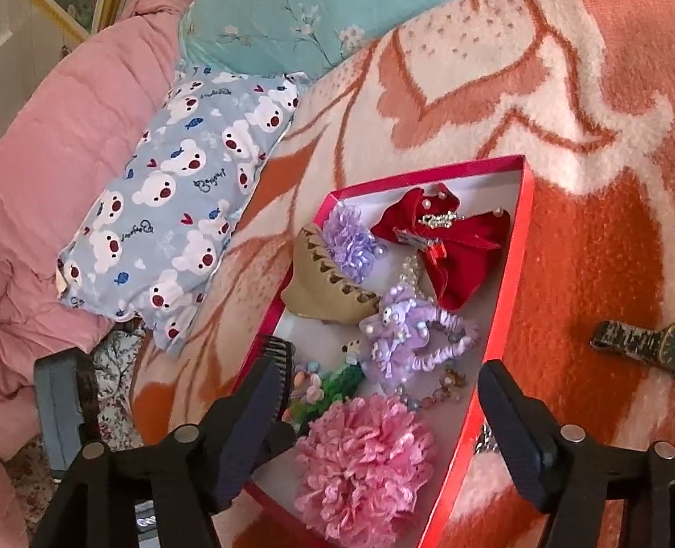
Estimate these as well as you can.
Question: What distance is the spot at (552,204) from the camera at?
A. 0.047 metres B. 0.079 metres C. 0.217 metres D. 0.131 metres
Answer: C

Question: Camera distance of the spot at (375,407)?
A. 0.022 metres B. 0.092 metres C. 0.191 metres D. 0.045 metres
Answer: C

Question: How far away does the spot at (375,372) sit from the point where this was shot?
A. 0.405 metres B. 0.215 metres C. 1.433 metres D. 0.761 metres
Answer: B

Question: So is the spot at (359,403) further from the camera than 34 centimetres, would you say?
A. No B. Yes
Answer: A

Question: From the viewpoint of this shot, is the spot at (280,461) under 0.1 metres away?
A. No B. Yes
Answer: A

